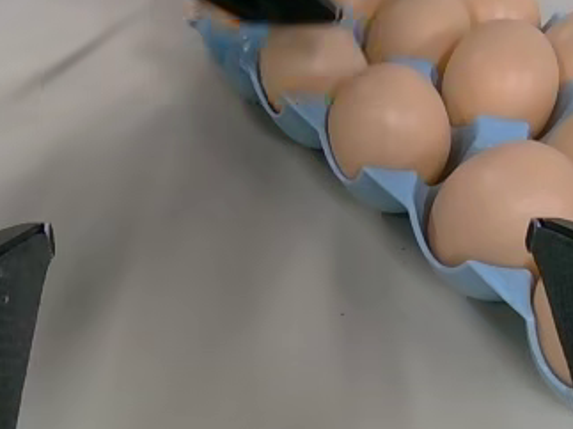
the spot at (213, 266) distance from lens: 248 mm.
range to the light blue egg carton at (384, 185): 226 mm.
